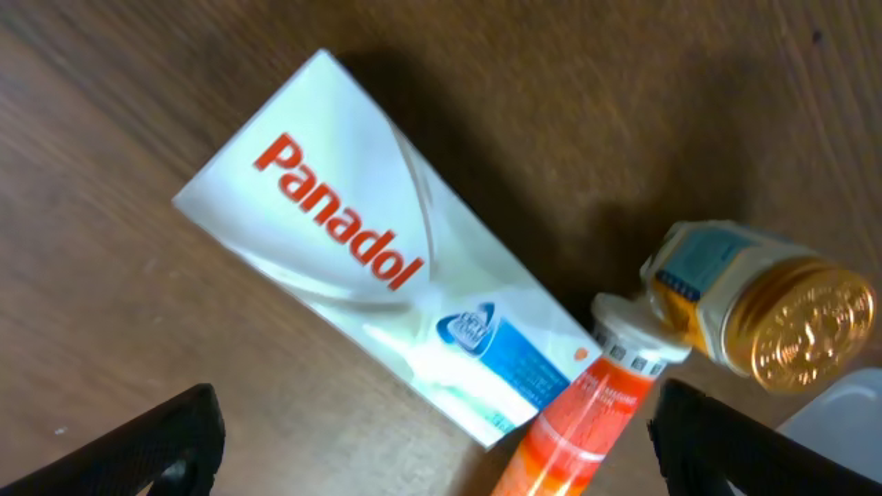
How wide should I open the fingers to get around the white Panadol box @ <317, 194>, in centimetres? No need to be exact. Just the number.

5

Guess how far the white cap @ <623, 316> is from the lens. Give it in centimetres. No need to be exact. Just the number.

15

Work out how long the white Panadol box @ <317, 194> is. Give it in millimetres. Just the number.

121

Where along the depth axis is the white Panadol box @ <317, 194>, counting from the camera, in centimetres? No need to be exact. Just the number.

11

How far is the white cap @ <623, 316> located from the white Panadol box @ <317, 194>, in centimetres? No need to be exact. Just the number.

10

